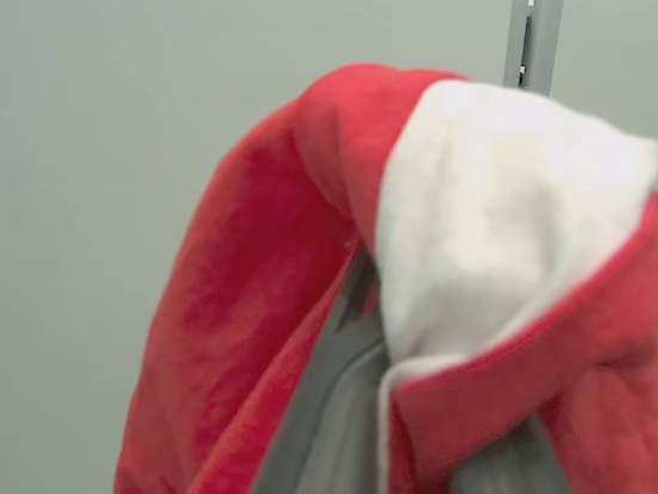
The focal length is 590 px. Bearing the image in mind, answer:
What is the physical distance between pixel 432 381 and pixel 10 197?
0.573 metres

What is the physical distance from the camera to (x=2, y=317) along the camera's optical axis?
1.915ft

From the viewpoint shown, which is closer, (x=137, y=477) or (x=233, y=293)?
(x=233, y=293)

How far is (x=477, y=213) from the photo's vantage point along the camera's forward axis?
7.1 cm

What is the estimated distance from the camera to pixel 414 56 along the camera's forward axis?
2.171 ft

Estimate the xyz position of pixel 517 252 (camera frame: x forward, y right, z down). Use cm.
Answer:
(6.8, 2.3, 0.1)

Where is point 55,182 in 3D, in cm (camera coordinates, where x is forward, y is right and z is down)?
(56.1, -25.1, -6.1)

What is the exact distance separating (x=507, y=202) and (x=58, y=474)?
705 millimetres

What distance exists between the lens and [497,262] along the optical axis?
0.067 metres

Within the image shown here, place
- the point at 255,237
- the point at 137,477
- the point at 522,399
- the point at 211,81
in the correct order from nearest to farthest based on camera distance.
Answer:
1. the point at 522,399
2. the point at 255,237
3. the point at 137,477
4. the point at 211,81

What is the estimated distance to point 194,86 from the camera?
22.75 inches

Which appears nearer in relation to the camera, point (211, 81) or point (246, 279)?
point (246, 279)

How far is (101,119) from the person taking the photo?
55.6 centimetres

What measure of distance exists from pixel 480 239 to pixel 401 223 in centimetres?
1.1

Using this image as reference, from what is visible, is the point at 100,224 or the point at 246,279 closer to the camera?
the point at 246,279

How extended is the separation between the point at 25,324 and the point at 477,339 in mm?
613

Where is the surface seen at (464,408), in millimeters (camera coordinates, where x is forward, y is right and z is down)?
(65, 15, 18)

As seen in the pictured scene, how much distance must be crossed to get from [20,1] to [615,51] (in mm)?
726

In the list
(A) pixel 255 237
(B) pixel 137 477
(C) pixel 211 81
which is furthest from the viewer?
(C) pixel 211 81

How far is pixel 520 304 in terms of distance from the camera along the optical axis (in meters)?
0.066

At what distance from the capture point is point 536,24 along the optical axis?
2.372ft

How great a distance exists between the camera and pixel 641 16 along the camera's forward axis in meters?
0.772

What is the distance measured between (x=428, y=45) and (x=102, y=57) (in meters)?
0.354
